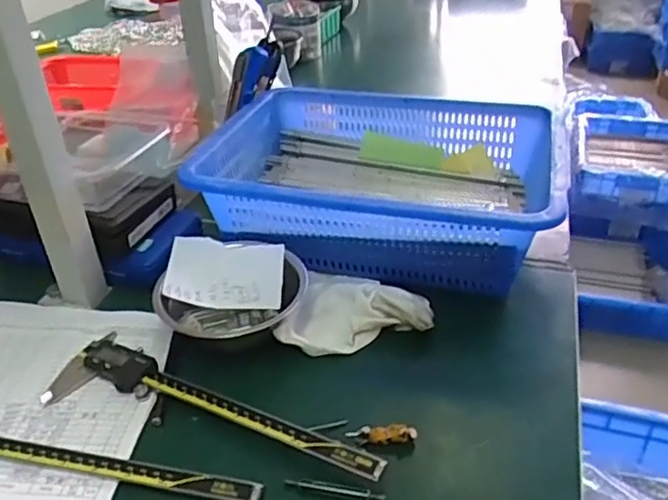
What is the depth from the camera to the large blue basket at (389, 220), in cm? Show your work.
Edges: (178, 174), (566, 206)
True span across the line of sight ≈ 40.9 cm
Span in the image = √((566 − 178)² + (206 − 174)²) = 389 px
Focal length ≈ 630 px
Depth = focal length × true span / span in the image = 630 × 40.9 / 389 = 66.2 cm
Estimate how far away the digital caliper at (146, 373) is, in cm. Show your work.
Edges: (52, 384), (386, 462)
True span across the line of sight ≈ 25.9 cm
Span in the image = √((386 − 52)² + (462 − 384)²) = 343 px
Depth = focal length × true span / span in the image = 630 × 25.9 / 343 = 47.6 cm
